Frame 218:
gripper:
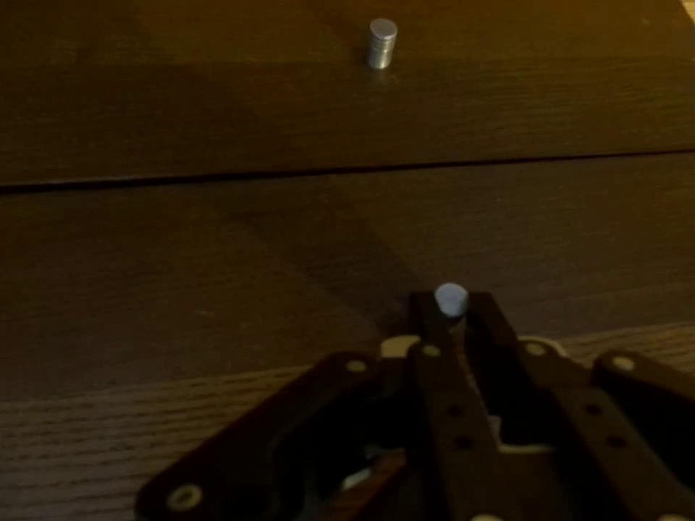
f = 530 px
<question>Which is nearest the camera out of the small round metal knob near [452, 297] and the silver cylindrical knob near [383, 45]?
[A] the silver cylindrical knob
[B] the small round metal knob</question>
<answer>B</answer>
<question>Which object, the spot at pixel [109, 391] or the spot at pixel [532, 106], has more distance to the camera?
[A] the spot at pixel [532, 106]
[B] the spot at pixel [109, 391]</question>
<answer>A</answer>
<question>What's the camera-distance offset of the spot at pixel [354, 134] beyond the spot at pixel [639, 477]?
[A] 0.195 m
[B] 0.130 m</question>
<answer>B</answer>
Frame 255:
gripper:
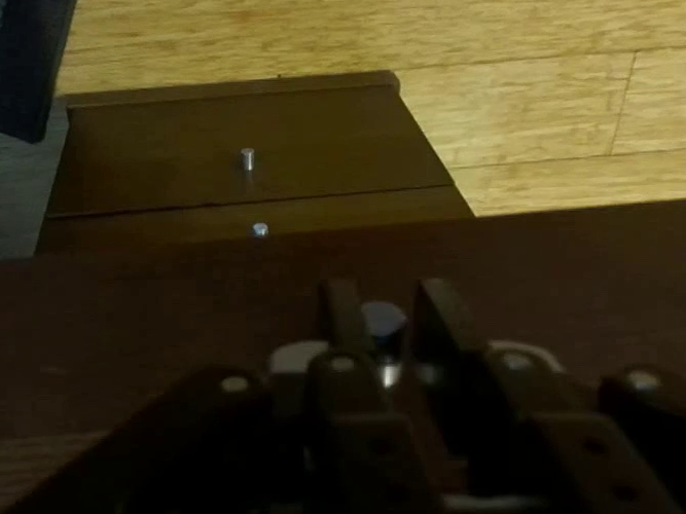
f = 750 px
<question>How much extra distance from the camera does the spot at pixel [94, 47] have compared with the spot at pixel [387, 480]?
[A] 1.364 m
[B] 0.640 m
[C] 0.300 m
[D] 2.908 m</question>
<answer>B</answer>
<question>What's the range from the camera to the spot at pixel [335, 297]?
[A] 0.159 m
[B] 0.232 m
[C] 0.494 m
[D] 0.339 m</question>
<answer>A</answer>
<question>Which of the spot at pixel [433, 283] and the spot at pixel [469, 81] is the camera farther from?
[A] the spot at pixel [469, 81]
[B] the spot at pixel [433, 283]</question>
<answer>A</answer>
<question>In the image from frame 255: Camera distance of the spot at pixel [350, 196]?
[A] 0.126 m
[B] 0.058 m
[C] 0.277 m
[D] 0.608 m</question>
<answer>D</answer>
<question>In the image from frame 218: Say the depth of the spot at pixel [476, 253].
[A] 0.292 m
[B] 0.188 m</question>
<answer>B</answer>
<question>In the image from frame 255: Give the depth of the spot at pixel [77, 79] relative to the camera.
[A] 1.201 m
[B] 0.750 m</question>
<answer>B</answer>
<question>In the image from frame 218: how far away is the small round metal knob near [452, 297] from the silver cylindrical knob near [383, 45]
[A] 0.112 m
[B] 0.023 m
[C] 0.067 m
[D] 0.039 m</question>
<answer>A</answer>
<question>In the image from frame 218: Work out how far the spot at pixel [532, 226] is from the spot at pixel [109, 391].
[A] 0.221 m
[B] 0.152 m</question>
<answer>B</answer>
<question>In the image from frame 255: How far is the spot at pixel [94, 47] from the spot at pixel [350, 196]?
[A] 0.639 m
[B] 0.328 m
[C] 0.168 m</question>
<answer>B</answer>
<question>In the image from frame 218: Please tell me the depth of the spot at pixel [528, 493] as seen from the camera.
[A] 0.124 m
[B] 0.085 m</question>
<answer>B</answer>
